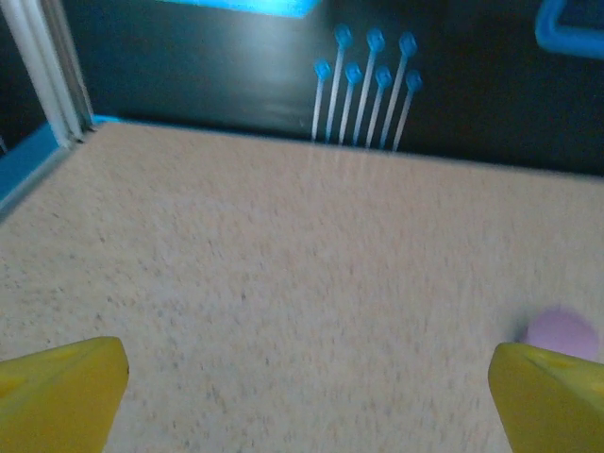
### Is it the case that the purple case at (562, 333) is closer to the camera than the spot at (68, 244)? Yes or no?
yes

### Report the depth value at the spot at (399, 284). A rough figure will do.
around 31 centimeters

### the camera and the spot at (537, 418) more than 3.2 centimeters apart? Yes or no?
yes

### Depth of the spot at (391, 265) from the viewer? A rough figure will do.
around 33 centimeters

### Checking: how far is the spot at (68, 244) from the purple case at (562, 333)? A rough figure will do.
around 39 centimeters

